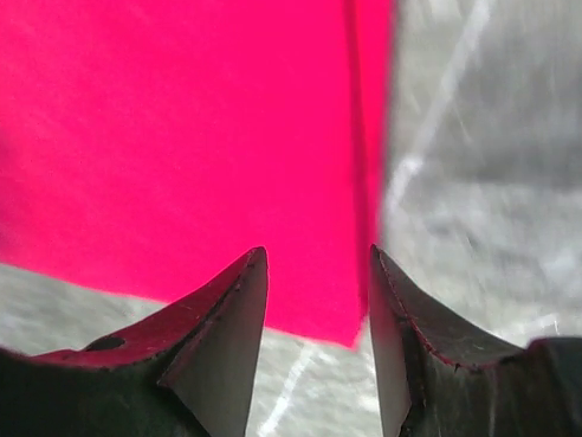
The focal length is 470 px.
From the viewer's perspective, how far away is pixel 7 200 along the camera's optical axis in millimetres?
252

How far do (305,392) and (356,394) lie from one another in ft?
0.11

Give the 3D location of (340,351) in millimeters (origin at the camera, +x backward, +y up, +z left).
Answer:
(-247, -70, -26)

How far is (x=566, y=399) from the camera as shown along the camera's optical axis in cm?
3.0

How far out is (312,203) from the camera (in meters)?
0.19

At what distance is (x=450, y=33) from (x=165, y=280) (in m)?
0.18

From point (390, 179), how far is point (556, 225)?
0.06 metres

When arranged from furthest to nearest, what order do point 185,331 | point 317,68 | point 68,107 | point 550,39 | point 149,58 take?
point 68,107
point 149,58
point 317,68
point 550,39
point 185,331

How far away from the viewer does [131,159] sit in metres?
0.21

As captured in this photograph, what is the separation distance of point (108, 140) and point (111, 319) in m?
0.15

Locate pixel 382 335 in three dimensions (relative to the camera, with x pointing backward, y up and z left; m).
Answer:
(-0.103, -0.026, -0.020)

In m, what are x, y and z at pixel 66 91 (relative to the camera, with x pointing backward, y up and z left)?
(-0.202, 0.054, 0.094)

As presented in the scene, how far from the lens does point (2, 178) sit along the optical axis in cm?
24.4

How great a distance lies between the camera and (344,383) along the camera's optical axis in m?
0.26

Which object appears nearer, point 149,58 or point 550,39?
point 550,39

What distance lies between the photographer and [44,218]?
0.825 ft

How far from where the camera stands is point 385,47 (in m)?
0.15

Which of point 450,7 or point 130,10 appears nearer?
point 450,7

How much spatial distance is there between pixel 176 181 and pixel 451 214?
0.12 metres

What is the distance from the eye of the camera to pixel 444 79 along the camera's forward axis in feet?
0.49

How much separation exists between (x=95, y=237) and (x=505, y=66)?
207 mm

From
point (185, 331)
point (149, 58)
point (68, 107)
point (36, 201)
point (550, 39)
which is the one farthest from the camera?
point (36, 201)

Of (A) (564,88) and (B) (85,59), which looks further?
(B) (85,59)
